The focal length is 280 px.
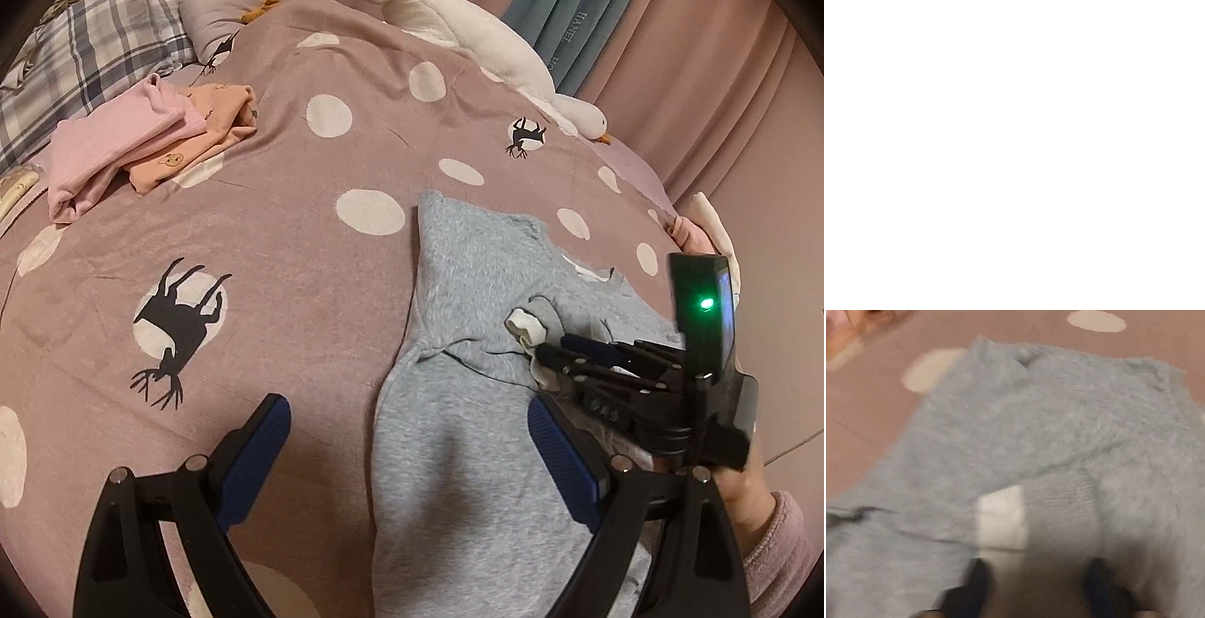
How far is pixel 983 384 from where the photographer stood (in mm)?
201

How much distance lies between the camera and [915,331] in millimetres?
295

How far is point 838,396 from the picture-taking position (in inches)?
9.26

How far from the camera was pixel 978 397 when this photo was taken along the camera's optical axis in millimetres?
192

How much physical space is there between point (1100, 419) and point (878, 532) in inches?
5.91

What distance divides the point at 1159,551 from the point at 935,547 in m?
0.112

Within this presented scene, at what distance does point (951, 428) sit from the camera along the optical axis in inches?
6.90

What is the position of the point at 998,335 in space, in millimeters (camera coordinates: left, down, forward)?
(20, -134, 265)

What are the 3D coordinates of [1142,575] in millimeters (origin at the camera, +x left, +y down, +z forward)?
(-60, 52, 112)

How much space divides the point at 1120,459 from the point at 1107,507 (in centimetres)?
3.4

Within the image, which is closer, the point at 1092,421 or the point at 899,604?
the point at 899,604

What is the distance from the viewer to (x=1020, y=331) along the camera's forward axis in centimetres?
26.7

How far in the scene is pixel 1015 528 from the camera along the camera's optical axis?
0.432 ft

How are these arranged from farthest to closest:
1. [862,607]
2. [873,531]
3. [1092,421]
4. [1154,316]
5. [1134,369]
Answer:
[1154,316] > [1134,369] > [1092,421] > [873,531] > [862,607]

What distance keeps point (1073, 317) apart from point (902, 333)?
205 millimetres

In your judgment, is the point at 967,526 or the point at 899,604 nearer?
the point at 899,604

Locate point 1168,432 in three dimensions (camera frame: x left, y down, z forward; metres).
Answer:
(-0.101, -0.023, 0.163)

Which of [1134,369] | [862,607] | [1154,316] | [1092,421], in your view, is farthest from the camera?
[1154,316]

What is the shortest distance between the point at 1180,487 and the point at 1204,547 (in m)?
0.038

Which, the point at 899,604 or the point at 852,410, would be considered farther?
the point at 852,410

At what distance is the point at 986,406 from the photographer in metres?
0.186

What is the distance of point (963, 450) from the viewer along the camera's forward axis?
16.4cm

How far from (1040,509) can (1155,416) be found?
108 mm
